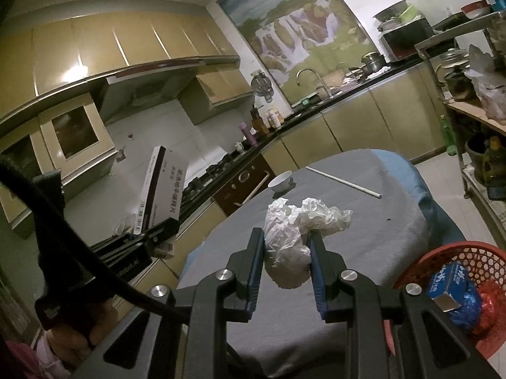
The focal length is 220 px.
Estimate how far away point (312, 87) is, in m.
2.150
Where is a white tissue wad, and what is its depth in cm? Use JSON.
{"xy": [286, 223], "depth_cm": 11.7}
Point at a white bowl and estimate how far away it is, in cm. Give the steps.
Pixel: (280, 184)
Edges: (272, 189), (291, 177)
Size in the image = √((291 − 272)² + (189 − 177)²) = 22 px
Real size ≈ 9.2 cm
Distance = focal length × real size ÷ size in the image = 220 × 9.2 ÷ 22 = 92.0 cm
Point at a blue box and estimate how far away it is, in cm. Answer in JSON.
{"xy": [448, 285], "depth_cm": 24.4}
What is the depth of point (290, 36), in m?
1.948
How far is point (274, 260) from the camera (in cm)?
11.0
